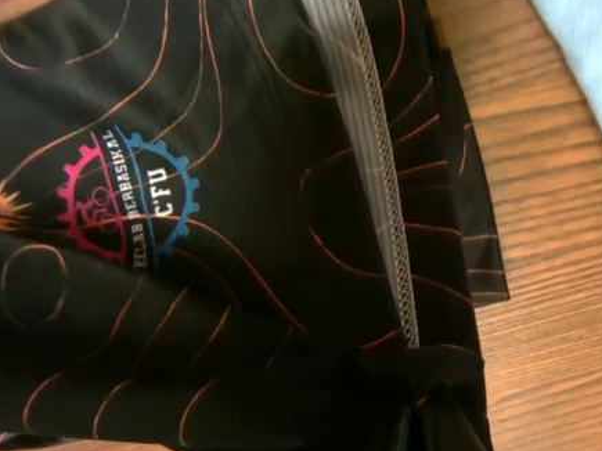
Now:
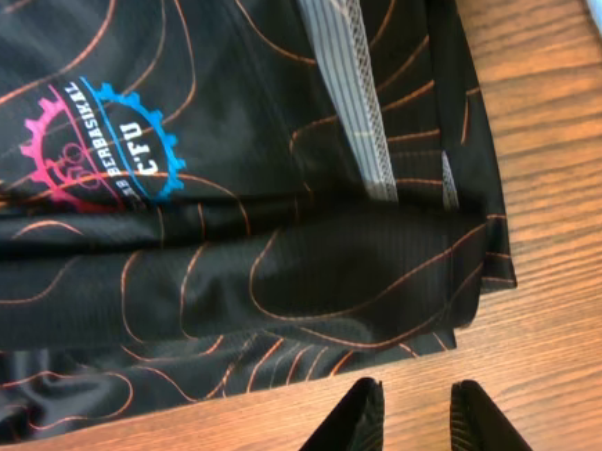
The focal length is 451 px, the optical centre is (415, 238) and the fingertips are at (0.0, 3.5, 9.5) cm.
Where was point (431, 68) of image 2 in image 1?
[436, 105]
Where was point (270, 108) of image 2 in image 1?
[286, 150]
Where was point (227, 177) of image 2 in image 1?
[232, 224]
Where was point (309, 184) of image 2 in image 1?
[315, 229]
